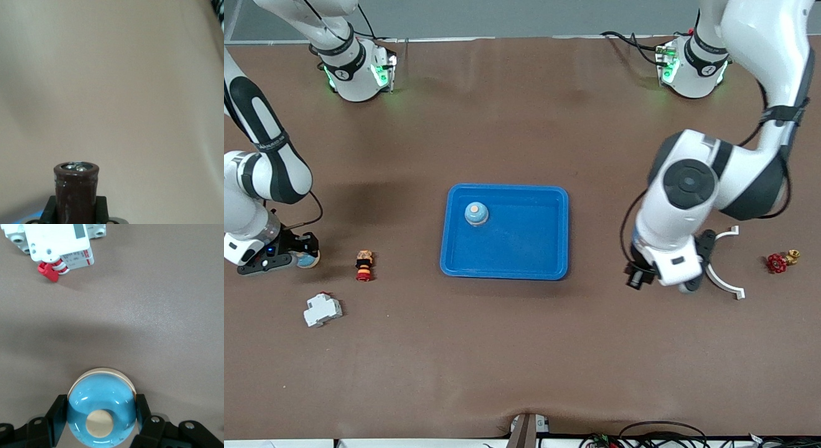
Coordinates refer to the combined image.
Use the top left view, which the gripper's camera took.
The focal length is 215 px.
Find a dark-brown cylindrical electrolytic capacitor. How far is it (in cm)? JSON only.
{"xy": [76, 213], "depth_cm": 13.2}
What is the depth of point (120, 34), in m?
0.346
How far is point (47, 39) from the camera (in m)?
0.330
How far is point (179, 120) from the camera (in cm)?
37.2
